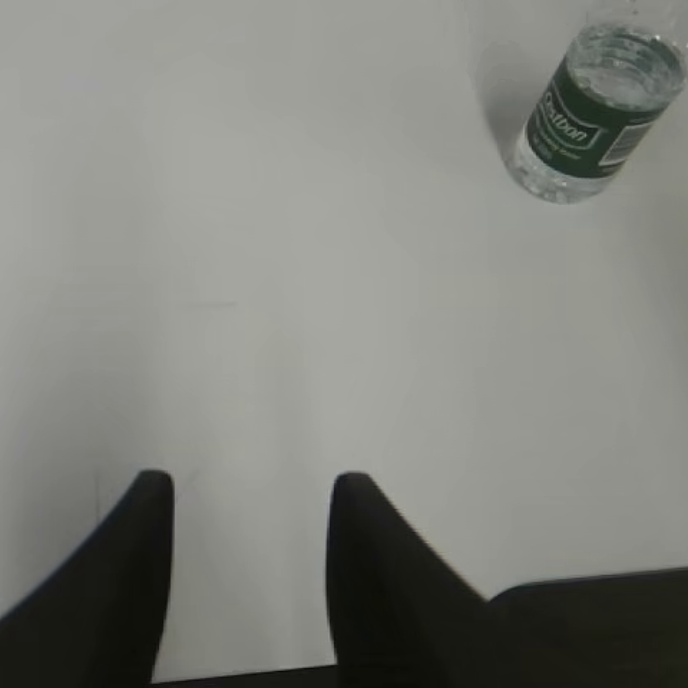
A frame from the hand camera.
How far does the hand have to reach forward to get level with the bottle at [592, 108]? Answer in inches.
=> 10.2 inches
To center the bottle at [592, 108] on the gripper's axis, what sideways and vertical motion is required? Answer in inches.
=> 6.5 inches to the right; 1.8 inches up
